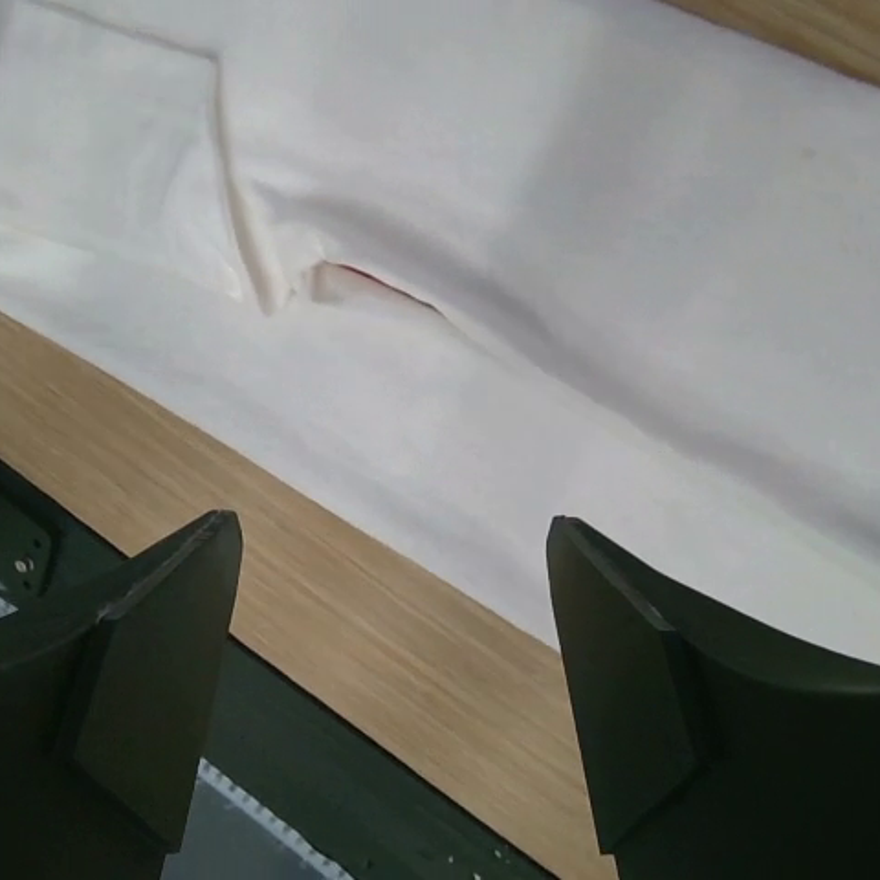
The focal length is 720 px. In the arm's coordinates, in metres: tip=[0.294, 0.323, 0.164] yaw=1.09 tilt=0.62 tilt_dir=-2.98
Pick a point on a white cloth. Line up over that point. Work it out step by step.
White cloth: pixel (589, 178)
Going straight down, the gripper lands at: (547, 352)
Gap right in the picture: about 0.011 m
Gap up in the picture: about 0.065 m
Picture right, in the arm's axes = (cos(yaw), sin(yaw)) = (cos(1.09), sin(1.09)) = (0.462, 0.887)
Picture up, in the arm's axes = (-sin(yaw), cos(yaw)) = (-0.887, 0.462)
Move = gap right * picture right + gap up * picture up = 0.011 * (0.462, 0.887) + 0.065 * (-0.887, 0.462) = (-0.053, 0.040) m
Target = tip + move = (0.294, 0.323) + (-0.053, 0.040) = (0.241, 0.363) m
Length of the move = sqrt((-0.053)^2 + 0.040^2) = 0.066 m
Lined up before the move (within 0.02 m)? 0.066 >= 0.02, so no
